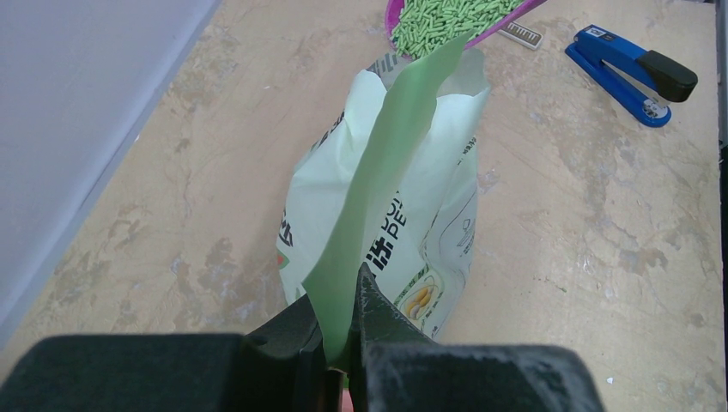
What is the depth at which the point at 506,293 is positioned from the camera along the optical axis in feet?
1.241

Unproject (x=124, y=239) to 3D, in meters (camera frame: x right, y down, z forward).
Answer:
(-0.291, 0.035, 0.433)

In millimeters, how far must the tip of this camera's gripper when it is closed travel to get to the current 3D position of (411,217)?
50

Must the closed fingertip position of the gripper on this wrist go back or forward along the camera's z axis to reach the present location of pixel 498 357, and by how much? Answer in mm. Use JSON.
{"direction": "back", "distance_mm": 115}

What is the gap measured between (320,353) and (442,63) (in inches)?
3.72

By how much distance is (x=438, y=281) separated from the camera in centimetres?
21.9

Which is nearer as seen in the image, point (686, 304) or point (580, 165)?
point (686, 304)

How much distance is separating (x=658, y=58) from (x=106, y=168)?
683mm

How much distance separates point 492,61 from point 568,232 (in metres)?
0.249

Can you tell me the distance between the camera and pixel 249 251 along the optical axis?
1.364 feet

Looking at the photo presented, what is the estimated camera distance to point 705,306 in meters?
0.360

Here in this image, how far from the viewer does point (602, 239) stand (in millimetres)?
392

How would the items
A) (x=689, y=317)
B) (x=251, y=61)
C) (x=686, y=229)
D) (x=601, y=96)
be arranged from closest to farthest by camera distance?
(x=689, y=317)
(x=686, y=229)
(x=601, y=96)
(x=251, y=61)

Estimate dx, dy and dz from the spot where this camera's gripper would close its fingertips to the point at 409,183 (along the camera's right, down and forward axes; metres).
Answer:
(0.028, -0.038, 0.035)

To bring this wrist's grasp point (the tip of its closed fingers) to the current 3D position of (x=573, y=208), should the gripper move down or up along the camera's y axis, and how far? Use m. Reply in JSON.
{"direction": "up", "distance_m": 0.027}

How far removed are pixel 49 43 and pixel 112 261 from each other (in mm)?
247

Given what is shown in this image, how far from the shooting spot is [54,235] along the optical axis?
1.456ft

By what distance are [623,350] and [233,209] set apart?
0.436m

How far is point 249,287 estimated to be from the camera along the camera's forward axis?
0.399 meters

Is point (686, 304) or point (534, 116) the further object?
point (534, 116)

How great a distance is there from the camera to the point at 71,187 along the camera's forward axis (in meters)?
0.457

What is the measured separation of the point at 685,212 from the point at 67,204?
2.374ft

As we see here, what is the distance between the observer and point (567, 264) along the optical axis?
38.5 cm

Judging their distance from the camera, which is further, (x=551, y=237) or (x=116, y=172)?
(x=116, y=172)

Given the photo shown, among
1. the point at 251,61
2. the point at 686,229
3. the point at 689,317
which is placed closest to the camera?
the point at 689,317

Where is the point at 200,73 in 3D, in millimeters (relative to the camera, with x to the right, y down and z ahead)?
(-243, -195, 525)

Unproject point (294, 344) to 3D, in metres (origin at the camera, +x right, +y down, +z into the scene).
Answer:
(-0.015, 0.026, 0.071)
